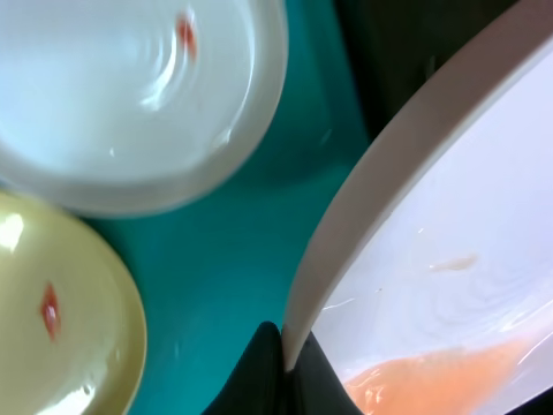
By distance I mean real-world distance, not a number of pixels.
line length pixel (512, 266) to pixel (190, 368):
21.5 centimetres
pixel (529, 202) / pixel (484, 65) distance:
7.1 centimetres
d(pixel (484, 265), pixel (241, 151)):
15.9 centimetres
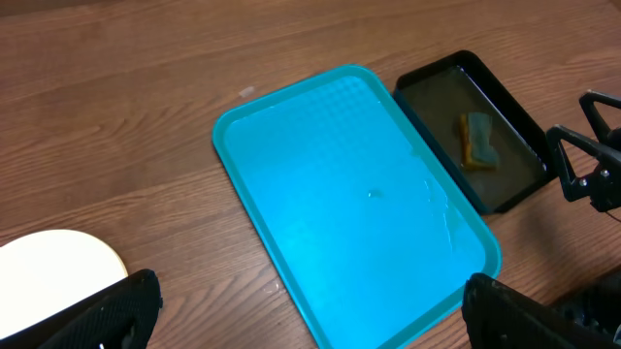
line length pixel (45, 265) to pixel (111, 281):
8.1 centimetres
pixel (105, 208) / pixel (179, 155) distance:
12.0 centimetres
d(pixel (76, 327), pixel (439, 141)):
54.6 centimetres
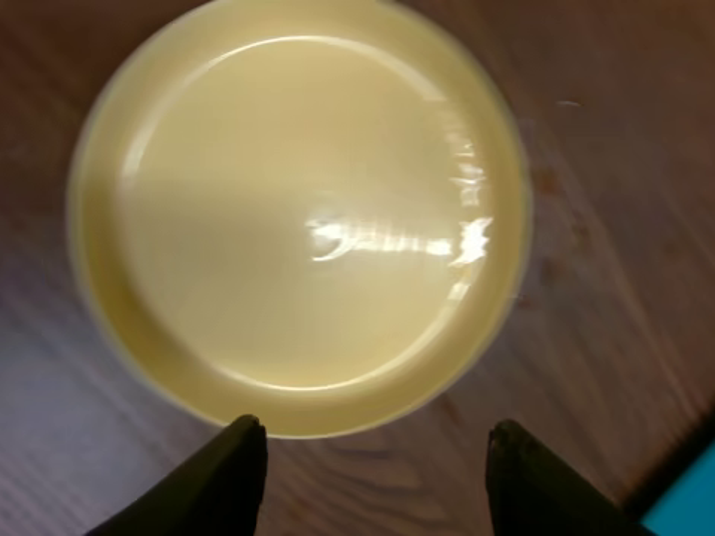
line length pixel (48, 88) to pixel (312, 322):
14.2 centimetres
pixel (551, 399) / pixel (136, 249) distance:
22.4 centimetres
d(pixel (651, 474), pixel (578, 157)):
20.2 centimetres
